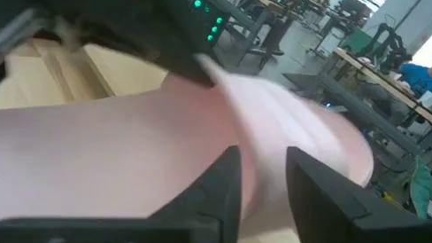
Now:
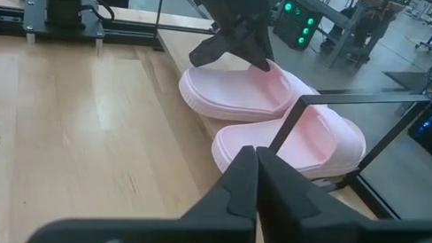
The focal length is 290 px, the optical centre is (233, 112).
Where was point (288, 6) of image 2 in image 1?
[197, 3]
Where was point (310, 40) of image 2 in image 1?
[218, 38]
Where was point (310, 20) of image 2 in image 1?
[218, 19]
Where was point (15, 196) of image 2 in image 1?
out of view
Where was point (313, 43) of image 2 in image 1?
[221, 42]
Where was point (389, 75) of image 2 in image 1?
[285, 76]
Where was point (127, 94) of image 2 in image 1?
[27, 103]
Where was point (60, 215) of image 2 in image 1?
out of view
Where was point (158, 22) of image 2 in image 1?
hidden
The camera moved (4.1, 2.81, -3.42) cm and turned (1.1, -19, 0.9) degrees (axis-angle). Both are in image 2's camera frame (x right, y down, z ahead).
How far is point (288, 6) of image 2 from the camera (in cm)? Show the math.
In image 1: (197, 3)
Lens distortion: small
Without the rotation = (197, 3) rotated by (-1.1, 19, -0.9) degrees = (292, 8)
Parallax in x = 292 - 288 = 4 px, too small to triangulate
Depth by eye ≈ 354.4 cm
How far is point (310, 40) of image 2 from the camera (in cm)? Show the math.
In image 1: (218, 38)
Lens distortion: small
Without the rotation = (218, 38) rotated by (-1.1, 19, -0.9) degrees = (315, 41)
Parallax in x = 315 - 310 = 5 px, too small to triangulate
Depth by eye ≈ 354.9 cm
